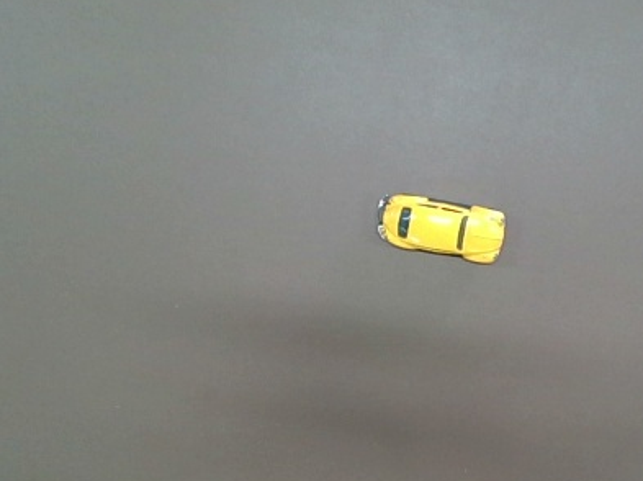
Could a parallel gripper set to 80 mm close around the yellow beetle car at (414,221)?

yes

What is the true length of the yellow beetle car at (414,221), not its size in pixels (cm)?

Around 11.0 cm long.

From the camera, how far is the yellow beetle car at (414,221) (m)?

I'd estimate 0.540 m.

